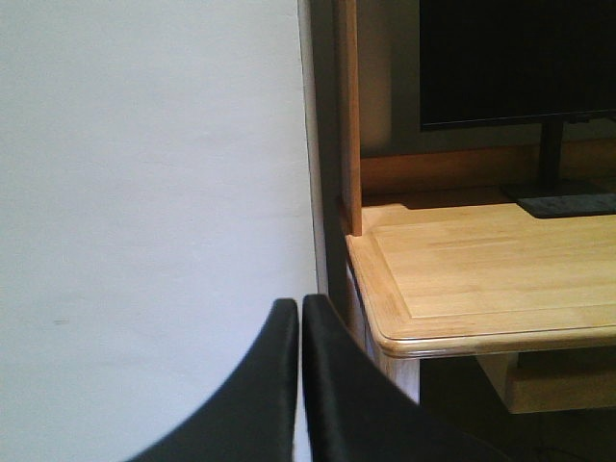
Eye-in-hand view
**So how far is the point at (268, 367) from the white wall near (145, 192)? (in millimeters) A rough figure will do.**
Somewhere around 737 mm.

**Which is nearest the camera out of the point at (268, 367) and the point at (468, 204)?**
The point at (268, 367) is closest.

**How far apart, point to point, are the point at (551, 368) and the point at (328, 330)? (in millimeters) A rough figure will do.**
Somewhere around 533 mm.

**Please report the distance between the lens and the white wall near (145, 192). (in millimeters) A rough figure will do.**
Looks like 777 mm.

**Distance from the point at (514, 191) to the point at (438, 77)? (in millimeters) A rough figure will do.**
Close to 290 mm.

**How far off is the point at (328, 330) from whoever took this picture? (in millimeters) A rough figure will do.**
About 97 mm from the camera.

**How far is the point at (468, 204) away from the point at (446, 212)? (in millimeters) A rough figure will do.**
61 mm

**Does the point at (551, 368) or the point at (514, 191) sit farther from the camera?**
I think the point at (514, 191).

